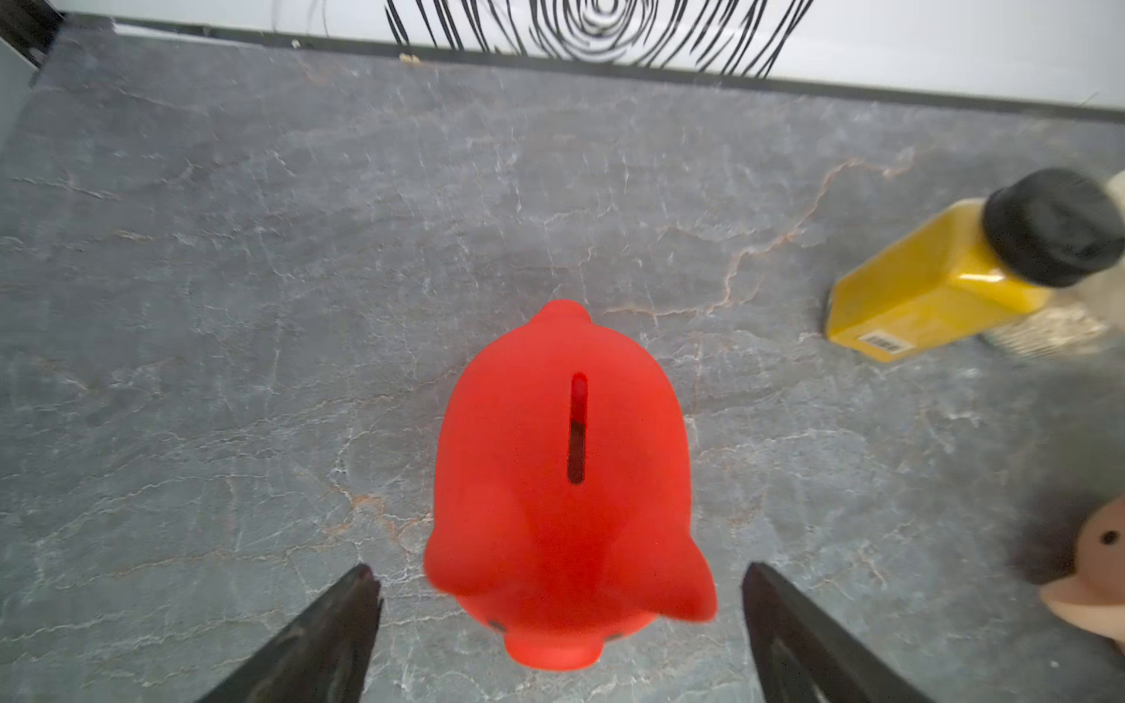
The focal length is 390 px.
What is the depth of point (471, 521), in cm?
11.2
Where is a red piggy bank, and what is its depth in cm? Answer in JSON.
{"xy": [560, 550], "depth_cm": 11.1}
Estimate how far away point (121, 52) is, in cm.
27.8
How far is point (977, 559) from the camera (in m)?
0.215
